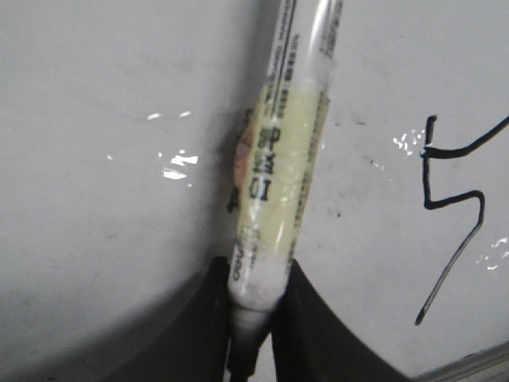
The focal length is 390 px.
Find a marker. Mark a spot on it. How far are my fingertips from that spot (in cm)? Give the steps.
Where the fingertips would meet: at (253, 286), depth ≈ 11.6 cm
Marker: at (290, 111), depth ≈ 9.0 cm
Forward = object depth − fingertip depth = 9.0 − 11.6 = -2.6 cm
Right of the fingertips ≈ 0.9 cm
Down from the fingertips ≈ -4.8 cm
Total distance = √(forward² + right² + down²) = √((-2.6)² + 0.9² + (-4.8)²) = 5.5 cm
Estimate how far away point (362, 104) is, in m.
0.13
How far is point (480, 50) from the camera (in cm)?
14.8
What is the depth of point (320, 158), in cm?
12.7
